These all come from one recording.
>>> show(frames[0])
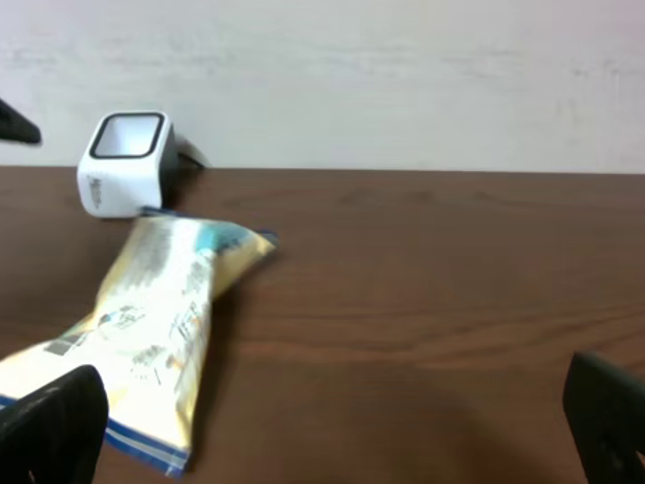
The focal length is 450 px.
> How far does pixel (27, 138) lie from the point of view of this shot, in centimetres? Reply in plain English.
Close to 24.2 centimeters.
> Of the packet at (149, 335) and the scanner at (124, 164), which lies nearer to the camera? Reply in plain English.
Looks like the packet.
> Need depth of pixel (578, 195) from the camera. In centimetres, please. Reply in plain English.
Pixel (578, 195) sits about 53.0 centimeters away.
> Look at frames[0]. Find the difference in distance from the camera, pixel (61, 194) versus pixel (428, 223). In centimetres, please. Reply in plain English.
About 7.8 centimeters.
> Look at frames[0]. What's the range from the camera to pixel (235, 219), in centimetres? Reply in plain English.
Somewhere near 49.5 centimeters.
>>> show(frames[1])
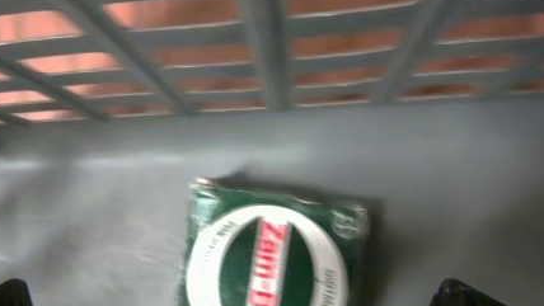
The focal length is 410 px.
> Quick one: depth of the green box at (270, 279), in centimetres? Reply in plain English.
14.5 centimeters from the camera.
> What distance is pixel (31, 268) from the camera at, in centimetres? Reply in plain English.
Maybe 17.6 centimeters.
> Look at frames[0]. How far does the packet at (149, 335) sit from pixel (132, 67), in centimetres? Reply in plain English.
It comes to 40.6 centimeters.
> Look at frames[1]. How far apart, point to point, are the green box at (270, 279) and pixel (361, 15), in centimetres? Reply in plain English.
Somewhere around 9.4 centimeters.
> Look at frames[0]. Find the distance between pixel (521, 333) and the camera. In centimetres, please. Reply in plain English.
It's 33.7 centimeters away.
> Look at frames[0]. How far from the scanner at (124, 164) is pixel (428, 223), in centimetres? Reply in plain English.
It's about 32.6 centimeters.
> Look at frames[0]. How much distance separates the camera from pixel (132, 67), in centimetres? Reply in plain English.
Pixel (132, 67) sits about 55.5 centimeters away.
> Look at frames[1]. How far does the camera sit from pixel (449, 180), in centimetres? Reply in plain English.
The depth is 16.5 centimeters.
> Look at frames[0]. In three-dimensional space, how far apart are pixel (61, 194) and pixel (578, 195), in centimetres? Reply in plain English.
~62.8 centimeters
